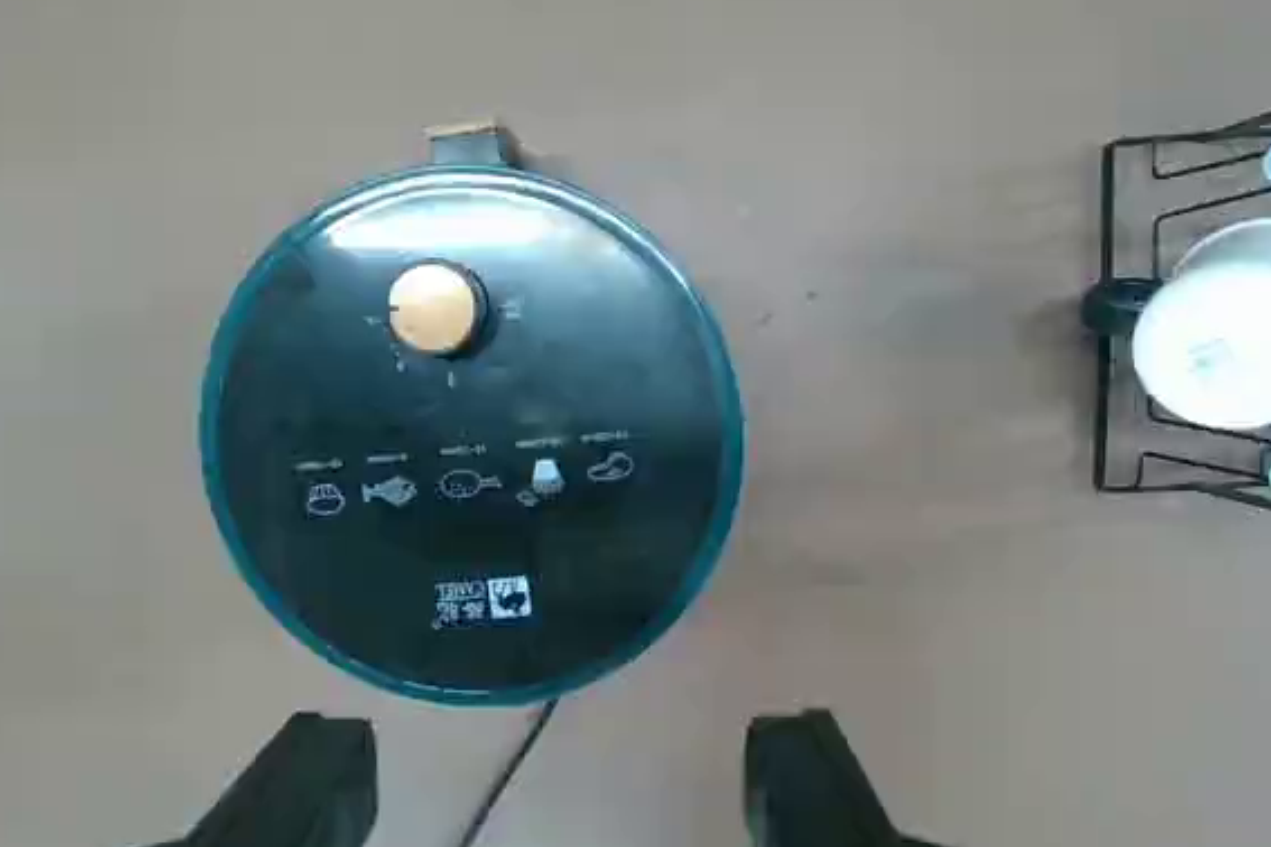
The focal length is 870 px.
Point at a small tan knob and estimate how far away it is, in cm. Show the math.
Location: (438, 303)
Edges: (391, 308), (483, 308)
Size in the image = 483 − 391 = 92 px
Physical size ≈ 3.2 cm
Distance from the camera = focal length × physical size / size in the image = 870 × 3.2 / 92 = 30.3 cm
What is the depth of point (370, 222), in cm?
32.0
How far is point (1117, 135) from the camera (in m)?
0.550
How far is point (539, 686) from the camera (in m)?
0.347
